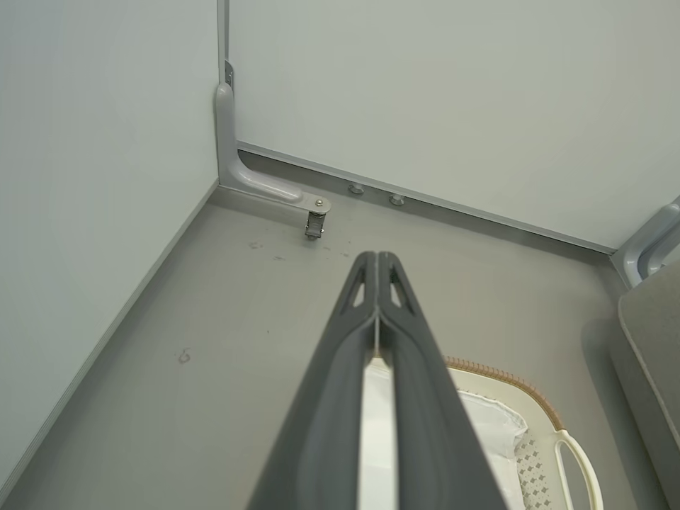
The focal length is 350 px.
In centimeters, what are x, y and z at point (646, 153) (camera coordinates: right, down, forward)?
(59.4, -19.7, 60.8)

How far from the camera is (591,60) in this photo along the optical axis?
0.516m

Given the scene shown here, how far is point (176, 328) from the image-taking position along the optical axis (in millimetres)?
529

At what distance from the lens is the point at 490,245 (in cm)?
81.1

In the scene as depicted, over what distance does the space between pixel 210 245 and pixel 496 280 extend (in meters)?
0.589

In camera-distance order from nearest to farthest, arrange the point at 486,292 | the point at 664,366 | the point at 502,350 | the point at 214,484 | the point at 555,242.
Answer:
the point at 214,484 → the point at 664,366 → the point at 502,350 → the point at 486,292 → the point at 555,242

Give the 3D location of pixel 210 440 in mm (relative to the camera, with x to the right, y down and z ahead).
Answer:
(-160, 232, 444)

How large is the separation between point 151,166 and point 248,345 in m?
0.282

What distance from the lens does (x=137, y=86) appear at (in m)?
0.348

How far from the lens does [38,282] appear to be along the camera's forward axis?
297 millimetres

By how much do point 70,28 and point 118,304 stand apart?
295 millimetres

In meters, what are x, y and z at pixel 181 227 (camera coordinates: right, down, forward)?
(-0.242, -0.043, 0.548)

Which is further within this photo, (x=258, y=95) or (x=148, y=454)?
(x=258, y=95)

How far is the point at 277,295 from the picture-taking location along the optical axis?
60.1 cm

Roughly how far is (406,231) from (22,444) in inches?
26.65

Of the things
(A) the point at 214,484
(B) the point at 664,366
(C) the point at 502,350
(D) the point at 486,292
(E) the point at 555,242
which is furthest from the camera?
(E) the point at 555,242

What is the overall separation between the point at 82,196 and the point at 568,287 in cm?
89.8

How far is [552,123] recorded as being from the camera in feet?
1.964

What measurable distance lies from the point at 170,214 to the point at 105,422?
0.273 m

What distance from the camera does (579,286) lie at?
782mm

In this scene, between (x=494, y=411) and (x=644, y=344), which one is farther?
(x=644, y=344)

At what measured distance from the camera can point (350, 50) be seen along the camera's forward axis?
1.861ft

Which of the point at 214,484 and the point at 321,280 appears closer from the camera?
the point at 214,484
